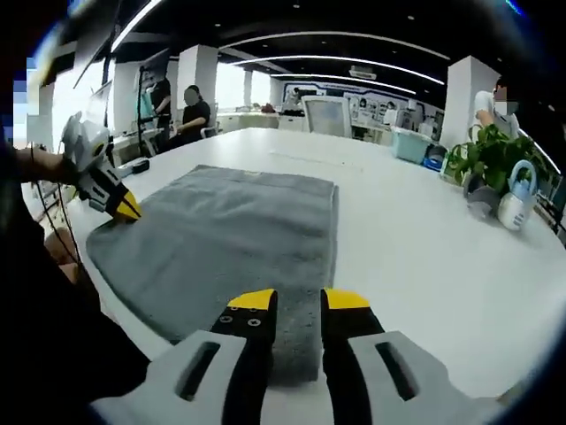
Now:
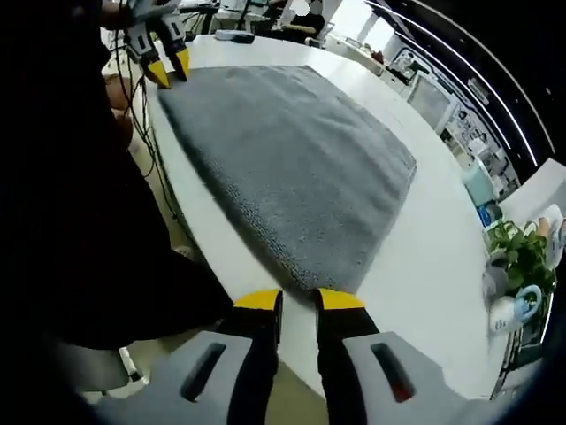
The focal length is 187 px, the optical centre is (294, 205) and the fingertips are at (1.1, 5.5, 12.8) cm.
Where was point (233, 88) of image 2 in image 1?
[141, 228]
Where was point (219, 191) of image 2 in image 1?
[162, 331]
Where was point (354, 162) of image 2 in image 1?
[265, 232]
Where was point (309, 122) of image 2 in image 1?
[212, 223]
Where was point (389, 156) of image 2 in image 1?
[301, 200]
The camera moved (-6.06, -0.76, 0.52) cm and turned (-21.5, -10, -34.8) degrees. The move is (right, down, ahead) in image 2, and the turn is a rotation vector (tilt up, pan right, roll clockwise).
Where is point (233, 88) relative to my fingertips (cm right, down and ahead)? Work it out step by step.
Same point in image 1: (141, 228)
Lens distortion: too large to triangulate
Depth ~ 20.5 cm
Right of the camera ~ -8.2 cm
Down from the camera ~ -15.6 cm
Offset = (right, down, depth) - fingertips = (-8.2, -15.6, 20.5) - (1.1, 5.5, 12.8) = (-9.3, -21.1, 7.7) cm
Between the fingers? no
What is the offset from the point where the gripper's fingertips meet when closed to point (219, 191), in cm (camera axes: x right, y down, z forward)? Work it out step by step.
Same point in image 1: (162, 331)
Lens distortion: too large to triangulate
Depth ~ 13.7 cm
Right of the camera ~ -5.8 cm
Down from the camera ~ -1.1 cm
Offset = (right, down, depth) - fingertips = (-5.8, -1.1, 13.7) - (1.1, 5.5, 12.8) = (-6.9, -6.6, 0.9) cm
Between the fingers? no
